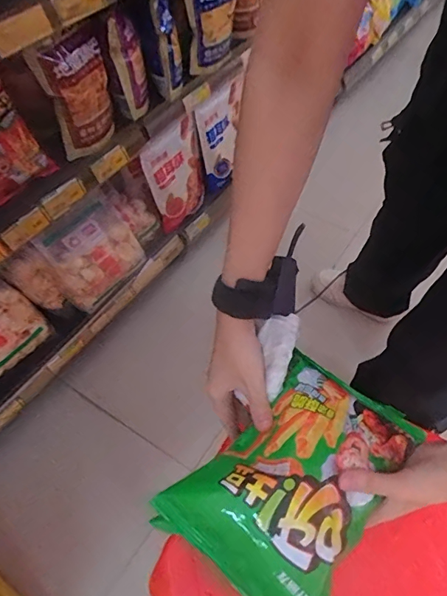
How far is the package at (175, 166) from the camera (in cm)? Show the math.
Endpoints: (188, 113), (167, 233)
True size ≈ 28.5 cm
Apparent size = √((188 - 167)² + (233 - 113)²) = 122 px
Focal length ≈ 440 px
Depth = focal length · true size / apparent size = 440 · 28.5 / 122 = 102.8 cm
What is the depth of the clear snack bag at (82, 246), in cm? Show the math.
Endpoints: (57, 280), (128, 223)
True size ≈ 19.3 cm
Apparent size = √((128 - 57)² + (280 - 223)²) = 91 px
Depth = focal length · true size / apparent size = 440 · 19.3 / 91 = 93.3 cm
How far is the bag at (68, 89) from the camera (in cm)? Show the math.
Endpoints: (52, 38), (100, 149)
True size ≈ 20.7 cm
Apparent size = √((100 - 52)² + (149 - 38)²) = 121 px
Depth = focal length · true size / apparent size = 440 · 20.7 / 121 = 75.3 cm
